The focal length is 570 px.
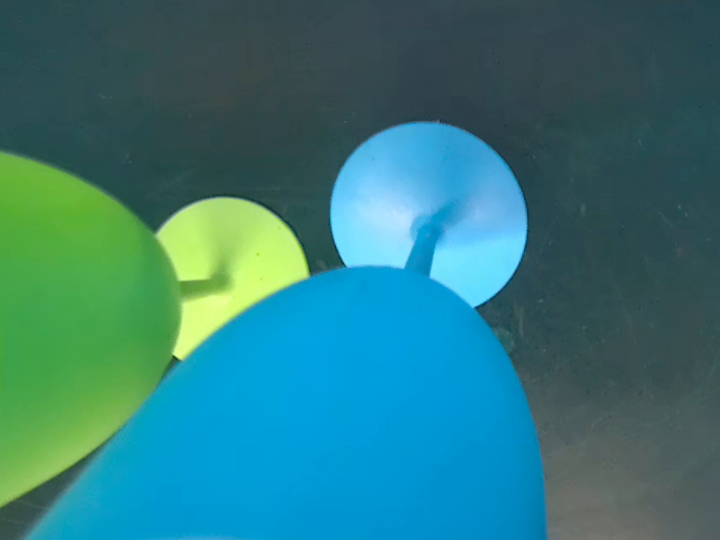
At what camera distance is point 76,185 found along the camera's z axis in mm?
166

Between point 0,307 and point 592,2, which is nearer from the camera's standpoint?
point 0,307

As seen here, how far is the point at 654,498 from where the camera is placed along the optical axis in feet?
0.789

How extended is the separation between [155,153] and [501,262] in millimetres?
175

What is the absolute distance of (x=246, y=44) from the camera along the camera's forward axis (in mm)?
281

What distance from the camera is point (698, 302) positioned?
0.757ft

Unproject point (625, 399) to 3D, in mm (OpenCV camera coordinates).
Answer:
(122, 57, 242)

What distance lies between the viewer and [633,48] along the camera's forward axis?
0.234 meters

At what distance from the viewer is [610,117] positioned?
0.238 m

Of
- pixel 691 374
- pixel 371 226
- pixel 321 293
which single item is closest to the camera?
pixel 321 293

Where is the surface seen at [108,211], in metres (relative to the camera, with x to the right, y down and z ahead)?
(-0.059, -0.014, 0.169)

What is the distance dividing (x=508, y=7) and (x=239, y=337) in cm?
21.1

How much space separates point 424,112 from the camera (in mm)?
261

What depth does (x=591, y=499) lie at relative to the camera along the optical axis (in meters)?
0.248

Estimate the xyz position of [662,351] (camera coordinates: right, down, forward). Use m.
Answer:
(0.139, 0.036, 0.236)

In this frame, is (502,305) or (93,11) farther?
(93,11)

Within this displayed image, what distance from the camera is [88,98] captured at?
0.300 metres

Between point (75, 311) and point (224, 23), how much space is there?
0.179 meters

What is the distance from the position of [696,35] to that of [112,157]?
10.59 inches

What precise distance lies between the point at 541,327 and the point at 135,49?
0.216 m

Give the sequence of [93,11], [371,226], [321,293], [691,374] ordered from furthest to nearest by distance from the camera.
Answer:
[93,11] > [691,374] > [371,226] > [321,293]

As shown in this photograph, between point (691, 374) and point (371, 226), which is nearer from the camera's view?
point (371, 226)
